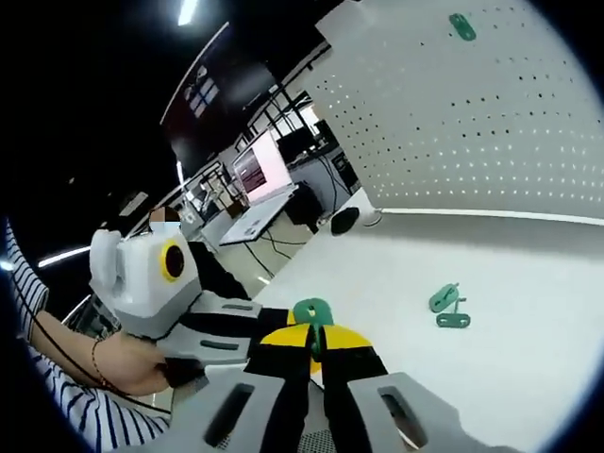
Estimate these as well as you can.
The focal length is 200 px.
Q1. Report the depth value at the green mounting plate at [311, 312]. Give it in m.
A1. I'd say 0.123 m.

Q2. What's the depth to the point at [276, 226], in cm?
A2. It's about 347.3 cm away.

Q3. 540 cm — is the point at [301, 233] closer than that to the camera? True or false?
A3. True

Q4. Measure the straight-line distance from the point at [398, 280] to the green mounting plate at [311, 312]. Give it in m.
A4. Best guess: 0.219 m.

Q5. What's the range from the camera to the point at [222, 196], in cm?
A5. Its depth is about 420.1 cm.

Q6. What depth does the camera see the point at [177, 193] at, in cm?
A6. That's 453.2 cm.

